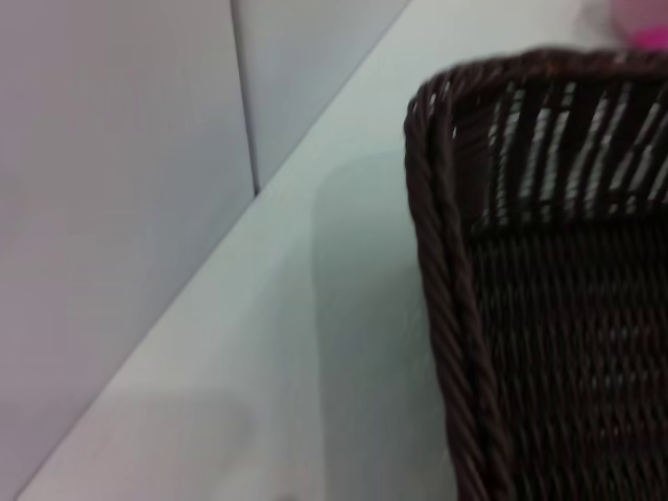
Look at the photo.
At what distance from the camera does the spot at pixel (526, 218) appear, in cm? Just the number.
31.7
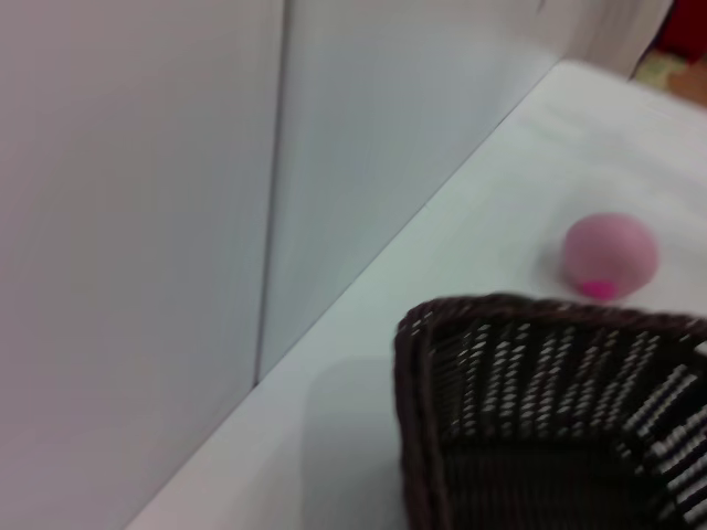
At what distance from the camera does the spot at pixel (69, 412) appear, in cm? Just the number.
24.1
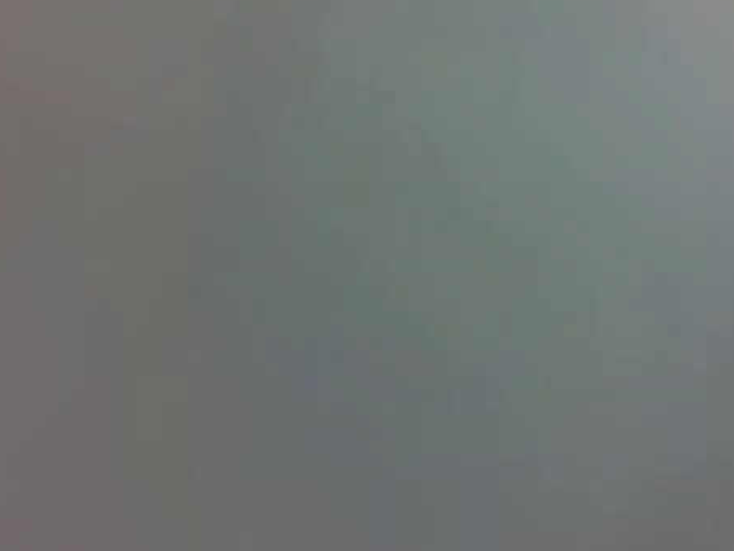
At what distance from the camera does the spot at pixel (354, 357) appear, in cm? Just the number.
34.0
